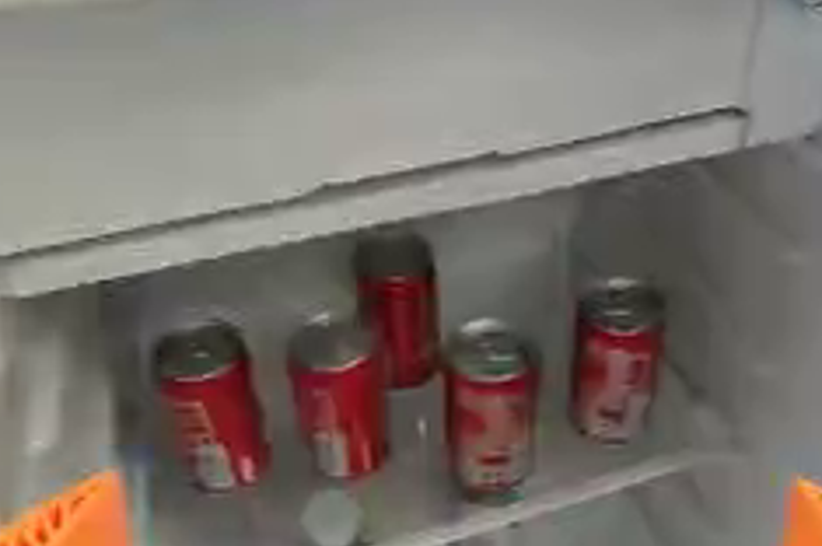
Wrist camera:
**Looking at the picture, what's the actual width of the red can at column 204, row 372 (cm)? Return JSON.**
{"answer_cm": 4.8}

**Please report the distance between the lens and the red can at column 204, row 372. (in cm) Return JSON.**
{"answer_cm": 48.8}

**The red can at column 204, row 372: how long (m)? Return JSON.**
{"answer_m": 0.107}

